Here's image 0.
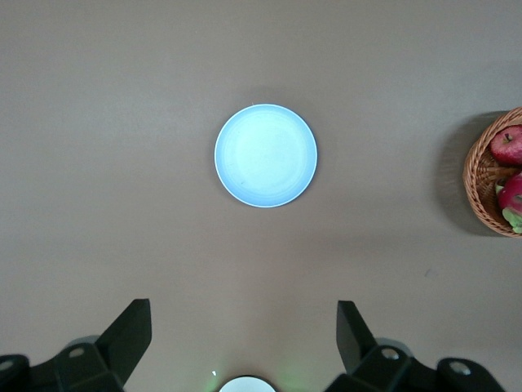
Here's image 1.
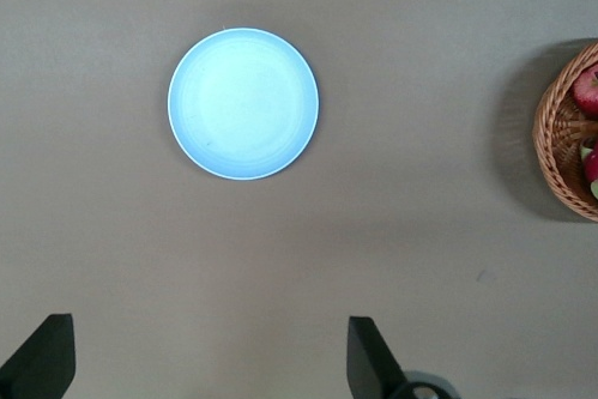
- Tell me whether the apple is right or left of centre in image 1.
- Right
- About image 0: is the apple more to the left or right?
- Right
